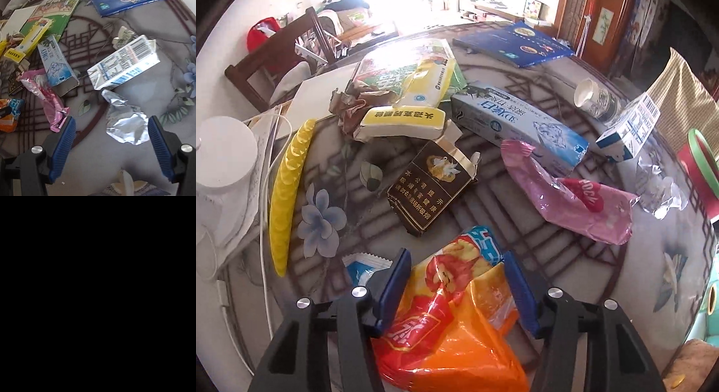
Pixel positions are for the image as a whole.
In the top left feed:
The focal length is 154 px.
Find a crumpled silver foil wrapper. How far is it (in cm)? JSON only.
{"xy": [125, 125], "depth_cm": 20.3}
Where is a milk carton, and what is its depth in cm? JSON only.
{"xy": [123, 65], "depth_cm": 23.0}
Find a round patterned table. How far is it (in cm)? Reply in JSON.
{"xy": [188, 103], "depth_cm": 24.9}
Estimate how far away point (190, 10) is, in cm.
36.6
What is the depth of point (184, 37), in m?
0.323
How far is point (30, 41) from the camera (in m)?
0.339
